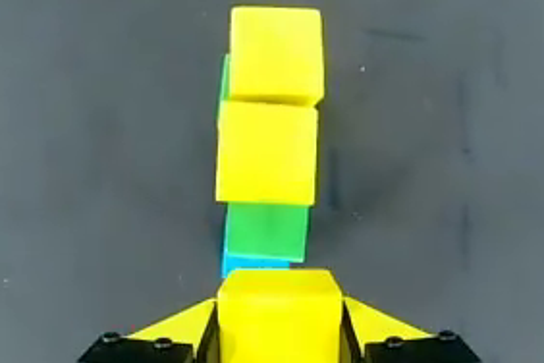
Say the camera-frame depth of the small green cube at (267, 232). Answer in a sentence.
The camera sees the small green cube at (267, 232) at a depth of 5.9 in.
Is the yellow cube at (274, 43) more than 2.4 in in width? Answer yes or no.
no
